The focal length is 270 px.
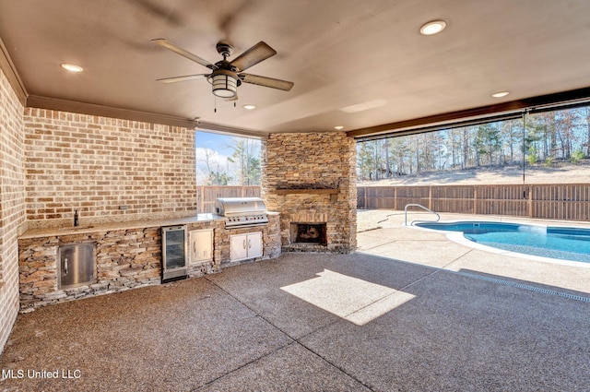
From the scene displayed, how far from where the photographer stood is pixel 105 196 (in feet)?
13.8

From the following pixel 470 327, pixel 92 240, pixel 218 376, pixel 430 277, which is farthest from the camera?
pixel 430 277

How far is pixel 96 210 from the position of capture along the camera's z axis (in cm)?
413

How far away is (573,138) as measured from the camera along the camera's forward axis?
1639cm

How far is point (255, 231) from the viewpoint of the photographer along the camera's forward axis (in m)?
5.23

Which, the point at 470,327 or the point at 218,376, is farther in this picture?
the point at 470,327

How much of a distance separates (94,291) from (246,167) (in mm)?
13630

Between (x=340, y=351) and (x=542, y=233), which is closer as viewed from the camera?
(x=340, y=351)

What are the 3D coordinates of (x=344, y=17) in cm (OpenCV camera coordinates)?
(36, -129, 195)

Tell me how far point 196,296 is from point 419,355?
2708mm

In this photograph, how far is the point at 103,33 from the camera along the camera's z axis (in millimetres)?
2145

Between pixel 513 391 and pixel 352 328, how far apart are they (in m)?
1.27

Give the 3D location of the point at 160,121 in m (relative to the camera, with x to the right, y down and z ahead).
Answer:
(-2.31, -1.28, 4.65)

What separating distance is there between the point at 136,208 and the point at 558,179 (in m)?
19.0

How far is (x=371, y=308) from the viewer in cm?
319

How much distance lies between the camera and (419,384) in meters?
1.96

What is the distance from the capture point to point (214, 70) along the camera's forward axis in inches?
92.1

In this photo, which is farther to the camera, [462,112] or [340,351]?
[462,112]

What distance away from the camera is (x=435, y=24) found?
6.70 ft

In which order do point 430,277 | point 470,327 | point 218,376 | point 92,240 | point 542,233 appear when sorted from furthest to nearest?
point 542,233 → point 430,277 → point 92,240 → point 470,327 → point 218,376

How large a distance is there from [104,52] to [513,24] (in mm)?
3388

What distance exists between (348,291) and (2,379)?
11.1ft

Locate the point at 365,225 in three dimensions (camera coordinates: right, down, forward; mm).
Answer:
(2416, 1010, 9266)
